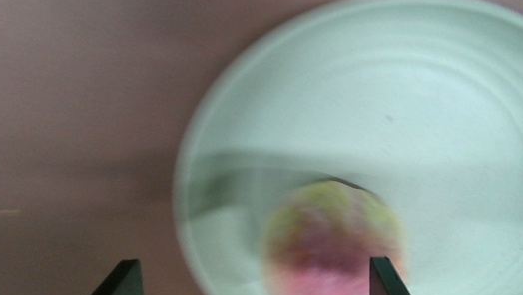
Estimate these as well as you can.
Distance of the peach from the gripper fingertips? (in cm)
4.5 cm in a straight line.
